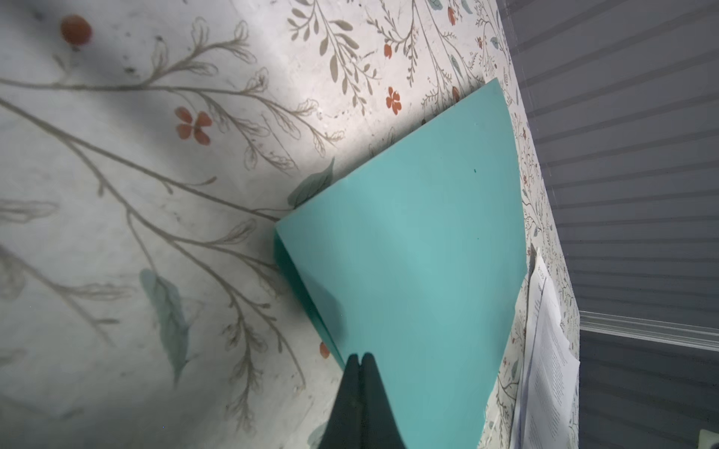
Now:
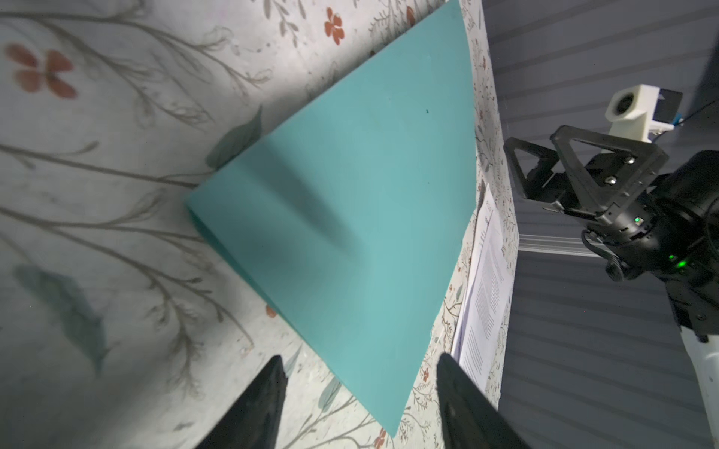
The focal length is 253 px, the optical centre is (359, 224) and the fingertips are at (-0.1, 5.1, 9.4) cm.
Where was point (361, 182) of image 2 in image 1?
[415, 230]
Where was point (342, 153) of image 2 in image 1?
[400, 201]
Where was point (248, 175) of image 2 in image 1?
[322, 214]
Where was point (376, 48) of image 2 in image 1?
[426, 118]
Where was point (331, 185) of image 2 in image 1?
[389, 229]
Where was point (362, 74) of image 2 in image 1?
[417, 137]
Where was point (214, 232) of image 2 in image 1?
[294, 262]
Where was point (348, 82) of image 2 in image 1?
[405, 144]
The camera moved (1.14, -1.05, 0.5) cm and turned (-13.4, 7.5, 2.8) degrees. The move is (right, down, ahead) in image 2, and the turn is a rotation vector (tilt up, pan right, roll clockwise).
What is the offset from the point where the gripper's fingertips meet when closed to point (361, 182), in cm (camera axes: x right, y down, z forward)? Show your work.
Same point in image 1: (415, 230)
Lens distortion: small
Without the rotation = (415, 230) rotated by (13.4, -7.5, -2.8) degrees = (381, 168)
Disparity in x = 381 - 361 = 20 px
Pixels from centre = 381 - 359 = 22 px
Depth = (focal length · move right - pixels from centre · move ahead) / disparity = (253 · 1.14 - 22 · 0.5) / 20 = (288.42 - 11) / 20 = 277.42 / 20 = 13.9 cm
Right of the camera = (x - centre x) · depth / focal length = (361 - 359) · 13.9 / 253 = 0.1 cm
Down from the camera = (y - centre y) · depth / focal length = (182 - 224) · 13.9 / 253 = -2.3 cm
From the fingertips = (right, down, depth) - fingertips = (0.1, -2.3, 13.9) - (-0.1, 5.1, 9.4) = (0.2, -7.4, 4.5) cm
Is that point where the fingertips would close? no
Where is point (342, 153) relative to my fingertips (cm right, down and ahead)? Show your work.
Same point in image 1: (400, 201)
Lens distortion: small
Without the rotation = (400, 201) rotated by (13.4, -7.5, -2.8) degrees = (365, 138)
Disparity in x = 365 - 342 = 23 px
Pixels from centre = 365 - 359 = 6 px
Depth = (focal length · move right - pixels from centre · move ahead) / disparity = (253 · 1.14 - 6 · 0.5) / 23 = (288.42 - 3) / 23 = 285.42 / 23 = 12.4 cm
Right of the camera ≈ -0.8 cm
Down from the camera ≈ -3.3 cm
From the fingertips = (right, down, depth) - fingertips = (-0.8, -3.3, 12.4) - (-0.1, 5.1, 9.4) = (-0.7, -8.4, 3.0) cm
Is that point where the fingertips would close? no
